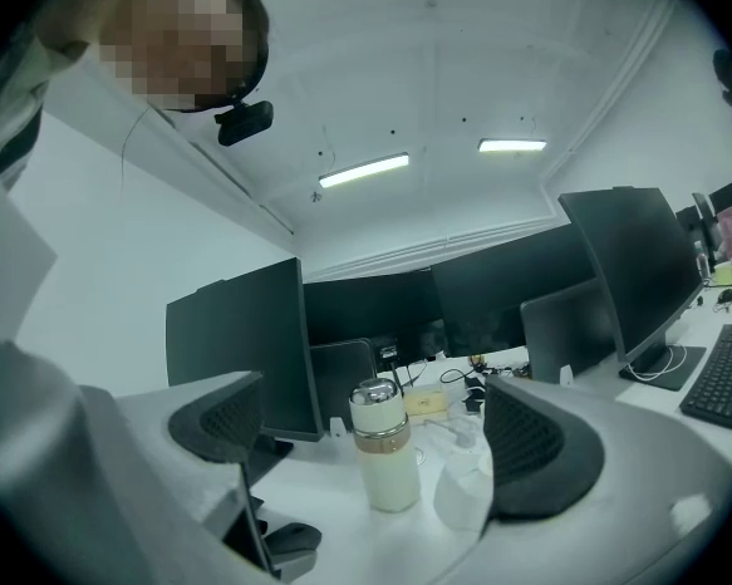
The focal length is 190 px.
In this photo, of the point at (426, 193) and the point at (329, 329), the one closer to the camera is the point at (329, 329).
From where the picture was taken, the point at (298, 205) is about 327 centimeters away.
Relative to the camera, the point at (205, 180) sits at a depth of 169 centimeters.
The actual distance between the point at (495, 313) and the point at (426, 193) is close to 340 centimeters.
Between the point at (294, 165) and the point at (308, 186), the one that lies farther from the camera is the point at (308, 186).
